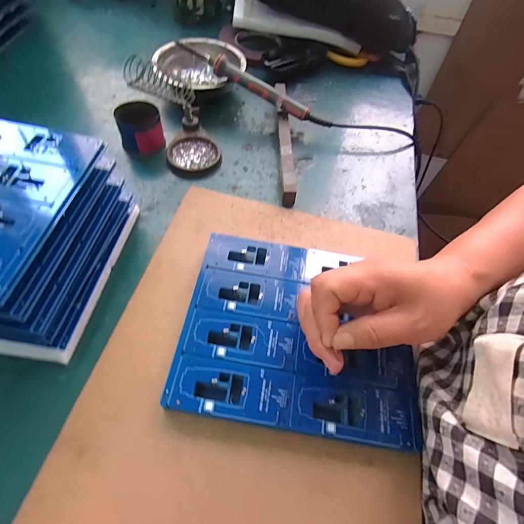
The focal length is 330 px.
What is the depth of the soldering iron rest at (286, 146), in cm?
43.8
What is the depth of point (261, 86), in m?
0.434
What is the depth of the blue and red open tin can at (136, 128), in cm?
40.7
